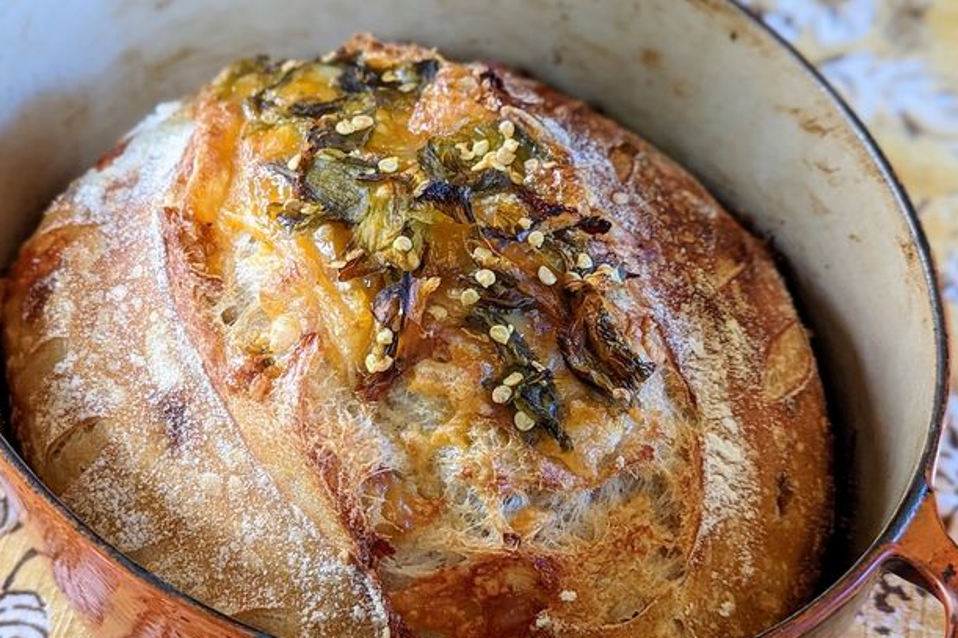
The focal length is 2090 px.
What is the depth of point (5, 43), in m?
0.635
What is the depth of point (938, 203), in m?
0.757
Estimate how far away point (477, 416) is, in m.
0.523
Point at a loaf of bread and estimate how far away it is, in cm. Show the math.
Pixel: (422, 375)
Endpoints: (21, 250), (830, 500)
Apparent size = √((830 − 21)² + (500 − 250)²) = 847 px
Actual size ≈ 22.2 cm
Depth = focal length × actual size ÷ apparent size = 2090 × 22.2 ÷ 847 = 54.8 cm
